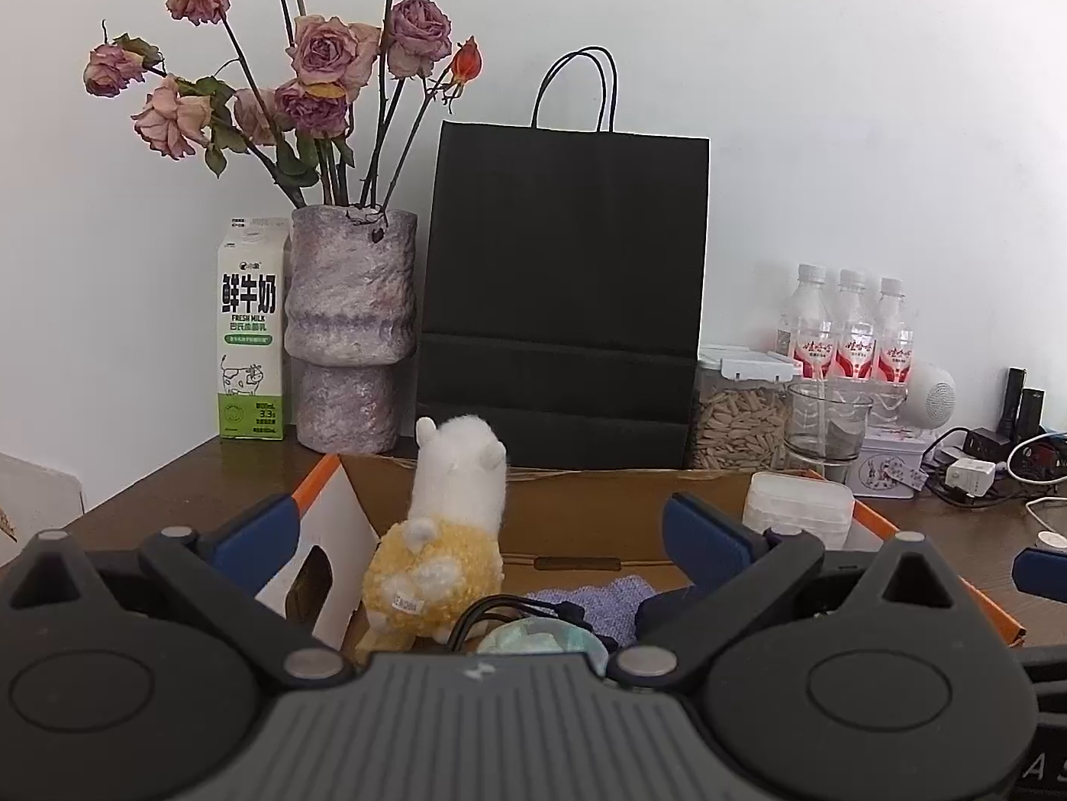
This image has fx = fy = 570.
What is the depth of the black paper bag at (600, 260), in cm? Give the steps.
Physical size ≈ 24.6 cm
Edges: (429, 247), (703, 268)
Size in the image = sqrt((703 - 429)^2 + (268 - 247)^2) = 275 px
Depth = focal length * physical size / size in the image = 570 * 24.6 / 275 = 51.0 cm
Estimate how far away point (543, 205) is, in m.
0.49
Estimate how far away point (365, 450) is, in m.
0.54
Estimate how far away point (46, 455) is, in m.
0.71
